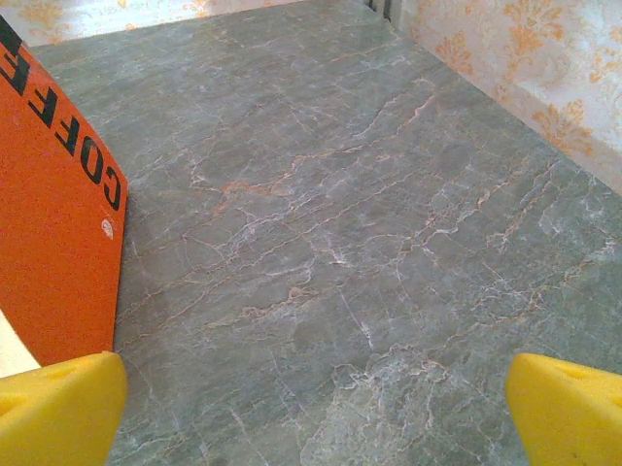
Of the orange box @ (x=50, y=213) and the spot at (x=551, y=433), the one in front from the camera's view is the spot at (x=551, y=433).
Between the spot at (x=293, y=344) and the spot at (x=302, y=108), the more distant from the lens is the spot at (x=302, y=108).
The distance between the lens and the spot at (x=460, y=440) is 13.8 cm.
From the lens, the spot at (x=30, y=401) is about 6.8 cm away.
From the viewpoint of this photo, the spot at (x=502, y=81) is 34.2 cm away.
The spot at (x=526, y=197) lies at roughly 21.8 cm from the camera.
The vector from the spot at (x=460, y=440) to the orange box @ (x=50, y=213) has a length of 17.2 cm.
